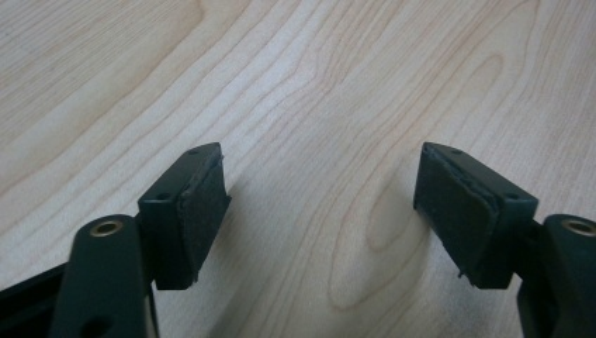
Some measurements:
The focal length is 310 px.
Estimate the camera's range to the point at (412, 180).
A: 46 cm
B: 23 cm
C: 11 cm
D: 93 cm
C
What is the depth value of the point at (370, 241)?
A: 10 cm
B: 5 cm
A
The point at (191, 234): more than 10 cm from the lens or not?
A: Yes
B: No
B
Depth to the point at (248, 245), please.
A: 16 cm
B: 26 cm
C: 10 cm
C
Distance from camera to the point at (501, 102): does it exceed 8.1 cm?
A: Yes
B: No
A
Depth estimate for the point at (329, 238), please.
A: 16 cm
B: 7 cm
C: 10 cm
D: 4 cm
C
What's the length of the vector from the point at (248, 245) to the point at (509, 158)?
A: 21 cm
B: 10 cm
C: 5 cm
B
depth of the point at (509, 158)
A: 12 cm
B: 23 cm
A
